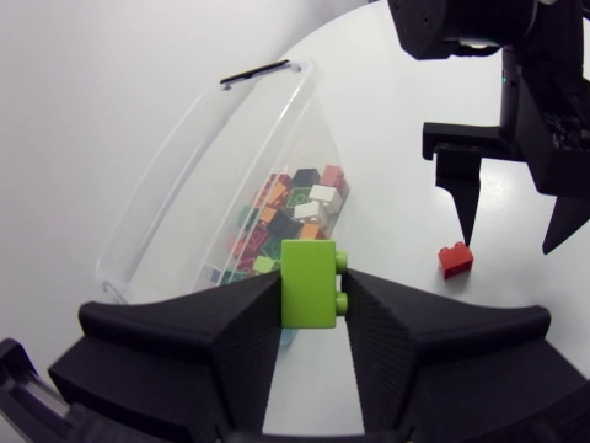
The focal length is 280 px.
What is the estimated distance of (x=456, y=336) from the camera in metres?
0.039

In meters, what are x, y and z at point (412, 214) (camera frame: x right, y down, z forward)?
(0.135, -0.006, 0.301)

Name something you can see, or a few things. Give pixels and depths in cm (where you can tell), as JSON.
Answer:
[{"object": "lime-green brick", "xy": [310, 283], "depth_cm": 9.4}, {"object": "clear container", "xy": [196, 185]}]

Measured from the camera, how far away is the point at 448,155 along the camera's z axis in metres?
0.153

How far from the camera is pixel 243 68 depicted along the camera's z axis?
2.165ft

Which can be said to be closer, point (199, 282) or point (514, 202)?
point (199, 282)

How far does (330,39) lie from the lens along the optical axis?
638mm

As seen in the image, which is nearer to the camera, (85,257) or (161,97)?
(85,257)

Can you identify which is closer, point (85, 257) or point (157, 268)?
point (157, 268)

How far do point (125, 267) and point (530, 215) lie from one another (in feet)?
1.464

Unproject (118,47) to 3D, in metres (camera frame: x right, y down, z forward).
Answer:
(-0.365, -0.336, 0.395)

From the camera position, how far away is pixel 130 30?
399 millimetres

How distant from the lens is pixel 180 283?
1.043 feet

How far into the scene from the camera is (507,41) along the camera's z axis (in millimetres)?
94

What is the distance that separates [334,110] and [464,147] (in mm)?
351

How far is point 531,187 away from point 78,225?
28.64 inches

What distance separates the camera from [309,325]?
0.299ft

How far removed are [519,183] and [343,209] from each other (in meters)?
0.225
